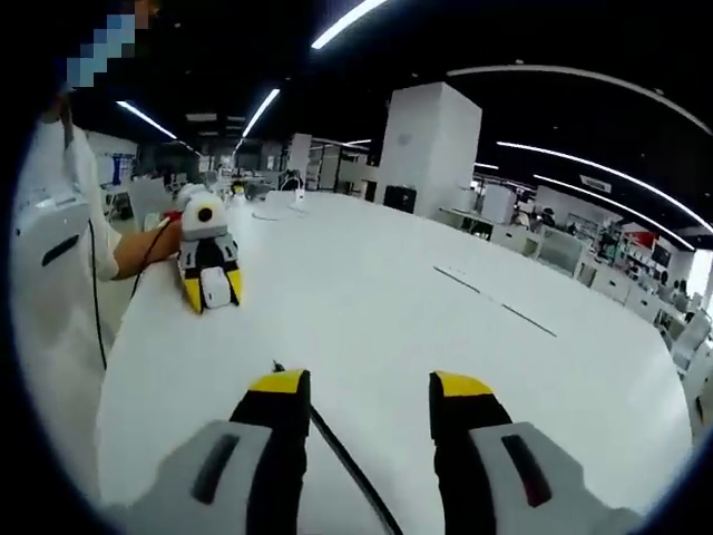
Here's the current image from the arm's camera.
- Which object, the spot at (230, 319) or the spot at (441, 147), has more distance to the camera?
- The spot at (441, 147).
- Measure how far the spot at (409, 200) and the spot at (547, 291) are from each other.
- Around 2.61 metres.
- Seen from the camera, which is farther off, the spot at (409, 200) or the spot at (547, 291)?
- The spot at (409, 200).
- The spot at (482, 201) is how far from the camera?
- Around 2.49 metres.
